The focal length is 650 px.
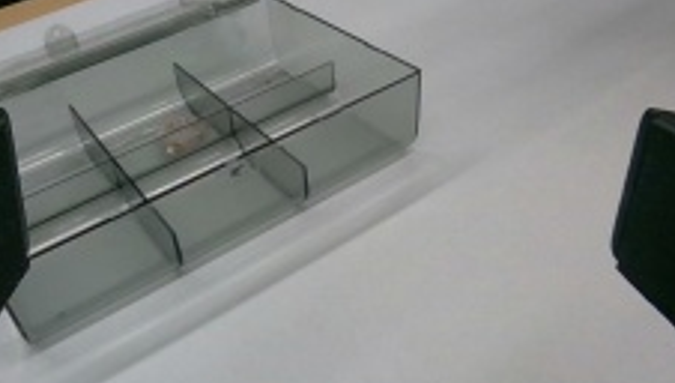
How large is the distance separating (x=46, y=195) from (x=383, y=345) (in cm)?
17.3

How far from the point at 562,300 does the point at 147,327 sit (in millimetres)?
150

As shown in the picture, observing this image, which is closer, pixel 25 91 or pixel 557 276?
pixel 557 276

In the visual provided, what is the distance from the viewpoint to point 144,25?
0.429 meters

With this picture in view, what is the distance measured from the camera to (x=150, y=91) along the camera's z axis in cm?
33.8

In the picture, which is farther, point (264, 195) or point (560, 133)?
point (560, 133)

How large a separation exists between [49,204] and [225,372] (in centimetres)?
12.6

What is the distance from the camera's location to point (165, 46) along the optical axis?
0.333 m

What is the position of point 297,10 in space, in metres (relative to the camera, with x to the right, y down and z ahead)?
(-0.022, -0.094, 0.333)

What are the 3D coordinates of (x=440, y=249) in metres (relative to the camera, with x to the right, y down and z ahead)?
(0.039, 0.023, 0.260)

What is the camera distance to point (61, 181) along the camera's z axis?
0.994 ft

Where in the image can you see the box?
(207, 157)

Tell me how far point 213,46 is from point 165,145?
68mm

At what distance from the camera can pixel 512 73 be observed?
35.7 centimetres

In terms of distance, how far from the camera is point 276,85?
35.2 centimetres

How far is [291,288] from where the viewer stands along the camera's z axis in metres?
0.250

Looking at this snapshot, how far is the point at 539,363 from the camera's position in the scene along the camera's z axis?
8.62 inches
